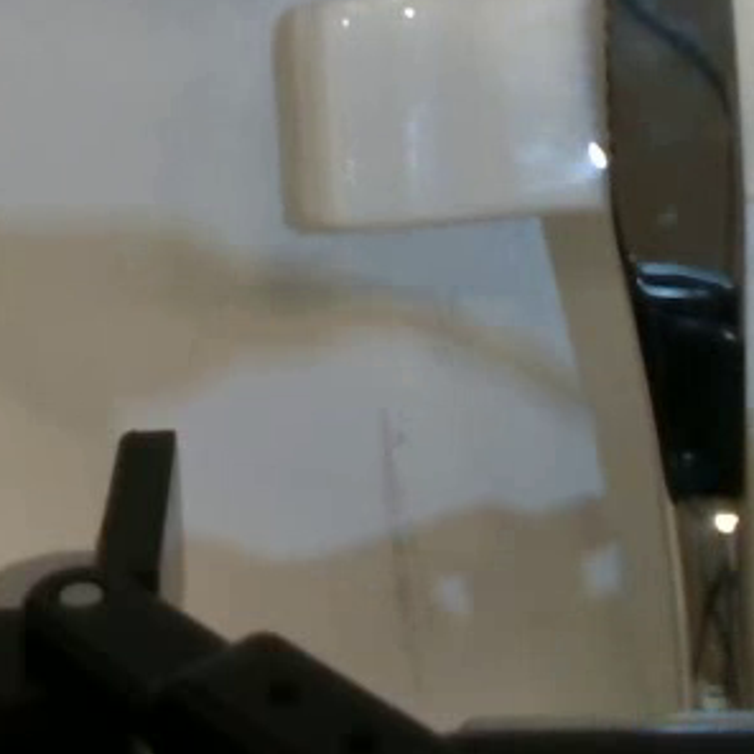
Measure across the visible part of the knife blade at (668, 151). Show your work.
Real size ≈ 1.7 cm
Edge pixels: (609, 155), (739, 148)
Size in pixels = √((739 - 609)² + (155 - 148)²) = 130 px
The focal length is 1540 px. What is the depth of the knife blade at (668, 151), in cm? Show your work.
Depth = focal length × real size / size in pixels = 1540 × 1.7 / 130 = 20.1 cm
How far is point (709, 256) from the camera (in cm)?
20.8
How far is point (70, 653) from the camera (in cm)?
12.0
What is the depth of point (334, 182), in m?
0.21
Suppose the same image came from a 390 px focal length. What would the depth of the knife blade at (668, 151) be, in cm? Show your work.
Depth = focal length × real size / size in pixels = 390 × 1.7 / 130 = 5.1 cm
